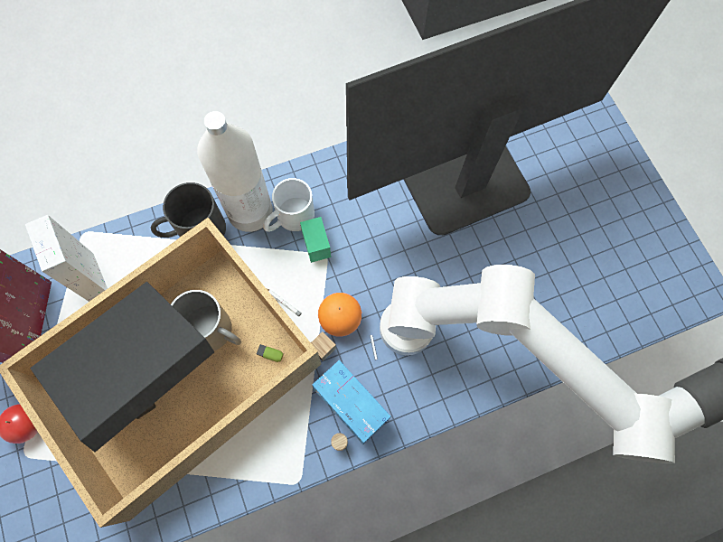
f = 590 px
the block at pixel (x=315, y=239)–the plug at pixel (x=269, y=353) distance ... 8.6 inches.
range to the bottle at pixel (x=234, y=172) ... 35.8 inches.
straight-line distance the surface at (x=248, y=393) to the surface at (x=170, y=357) ... 8.0 inches.
shallower of the block at pixel (x=315, y=239) and the surface at (x=170, y=357) ... The surface at (x=170, y=357).
